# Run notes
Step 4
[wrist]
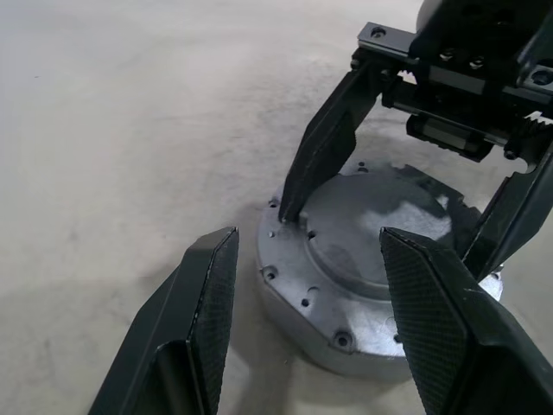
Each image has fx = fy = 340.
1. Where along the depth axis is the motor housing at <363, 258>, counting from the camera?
Around 131 millimetres.
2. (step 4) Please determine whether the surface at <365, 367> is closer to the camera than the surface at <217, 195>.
Yes.
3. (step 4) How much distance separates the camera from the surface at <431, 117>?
Around 148 millimetres.
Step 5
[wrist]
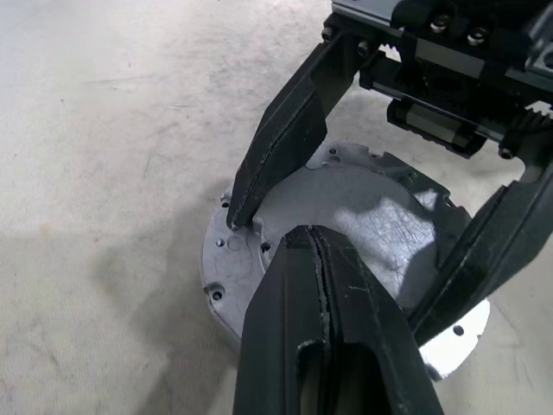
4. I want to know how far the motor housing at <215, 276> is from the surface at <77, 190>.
Around 90 millimetres.
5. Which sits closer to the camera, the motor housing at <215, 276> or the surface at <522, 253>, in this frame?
The surface at <522, 253>.
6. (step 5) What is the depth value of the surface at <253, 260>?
Around 117 millimetres.
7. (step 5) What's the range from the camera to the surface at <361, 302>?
Around 63 millimetres.
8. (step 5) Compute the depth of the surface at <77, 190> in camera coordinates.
Around 158 millimetres.
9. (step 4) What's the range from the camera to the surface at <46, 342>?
Around 134 millimetres.
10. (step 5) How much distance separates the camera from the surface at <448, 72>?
Around 110 millimetres.
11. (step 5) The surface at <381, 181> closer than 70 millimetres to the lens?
No.
